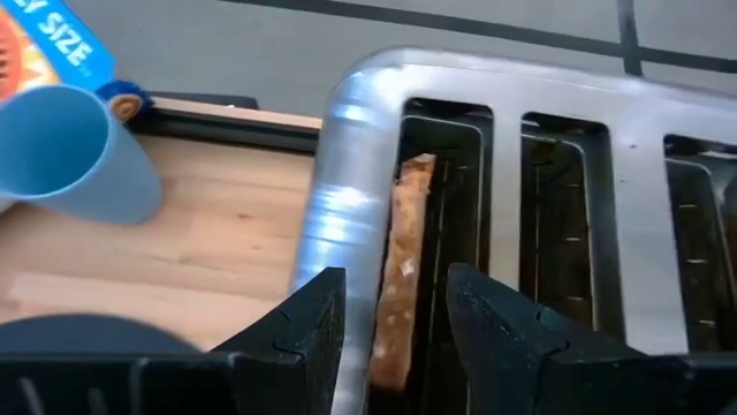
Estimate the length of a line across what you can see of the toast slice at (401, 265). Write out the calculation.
Actual size ≈ 8.5 cm
Opposite edges: (387, 390), (415, 156)
Apparent size = sqrt((415 - 387)^2 + (390 - 156)^2) = 236 px
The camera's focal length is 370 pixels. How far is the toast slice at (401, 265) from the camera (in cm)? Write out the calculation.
Distance from the camera = focal length * actual size / apparent size = 370 * 8.5 / 236 = 13.3 cm
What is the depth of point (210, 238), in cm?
31.5
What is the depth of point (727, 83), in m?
1.52
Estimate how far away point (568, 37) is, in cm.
154.8
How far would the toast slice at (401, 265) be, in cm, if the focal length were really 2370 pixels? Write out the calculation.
Distance from the camera = focal length * actual size / apparent size = 2370 * 8.5 / 236 = 85.4 cm
